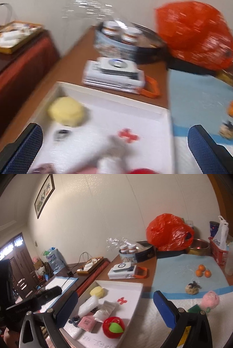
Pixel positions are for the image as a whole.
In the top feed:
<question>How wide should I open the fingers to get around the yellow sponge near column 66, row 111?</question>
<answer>Width-wise, the yellow sponge near column 66, row 111 comes in at 7 cm.</answer>
